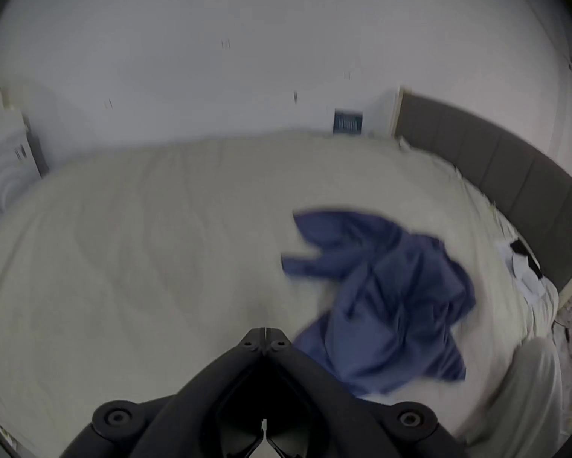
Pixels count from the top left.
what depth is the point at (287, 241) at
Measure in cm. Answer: Around 37.1 cm
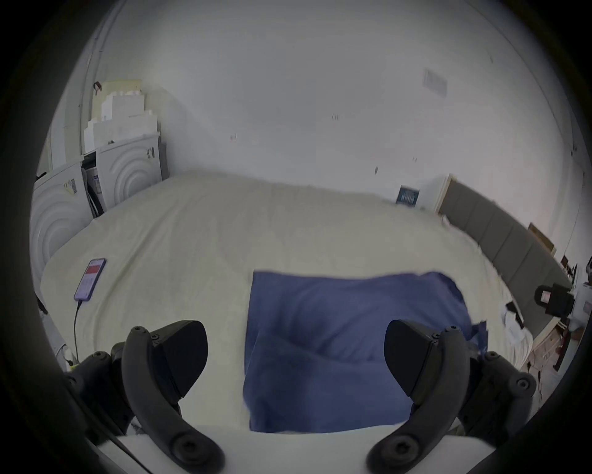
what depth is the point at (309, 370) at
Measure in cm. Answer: Around 24.3 cm
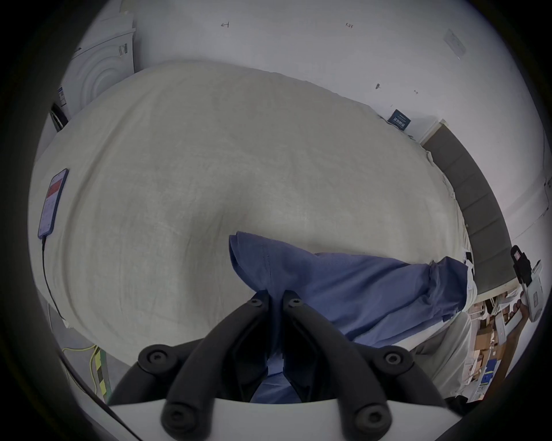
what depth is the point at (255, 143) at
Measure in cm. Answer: Around 29.2 cm
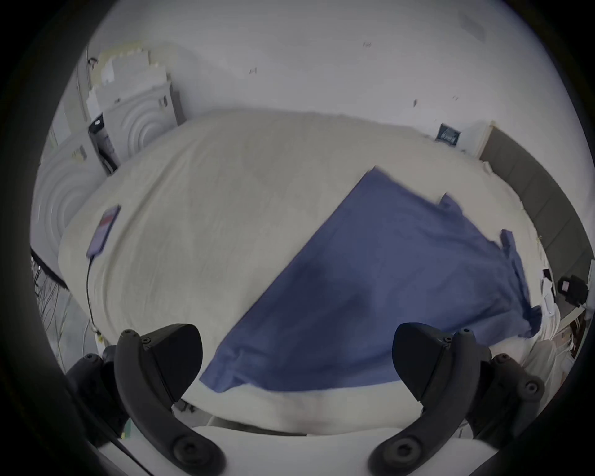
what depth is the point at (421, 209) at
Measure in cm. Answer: Around 32.3 cm
